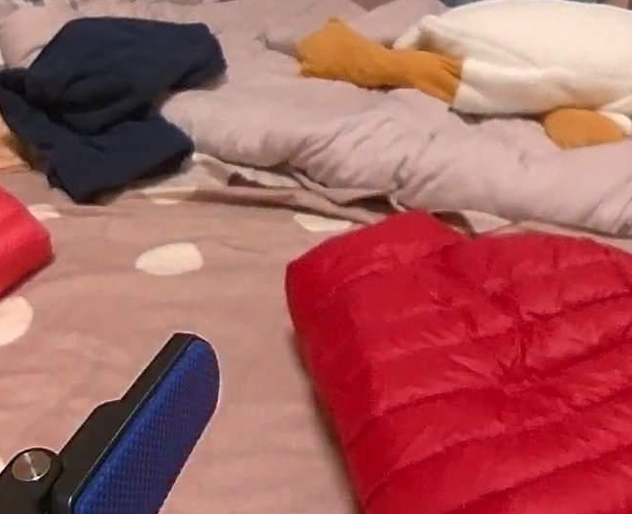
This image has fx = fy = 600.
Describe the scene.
A bed with a dusty-pink spotted sheet has a rumpled pale mauve quilt across its far side. A red quilted item lies on the right, a dark navy cloth sits at the upper left, and a white plush with mustard-orange parts rests at the upper right. Part of a black and blue gripper shows at the lower left.

What is the distance between the lilac quilt at 438,152 and the navy garment at 109,103, measured point to point? Give it in cm.
about 41.8 cm

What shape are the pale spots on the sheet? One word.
Oval

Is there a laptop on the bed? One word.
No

What is the distance between the folded red puffer jacket at 534,422 and the white goose plush at 573,74, measured point to point? Give it in cm.
about 60.7 cm

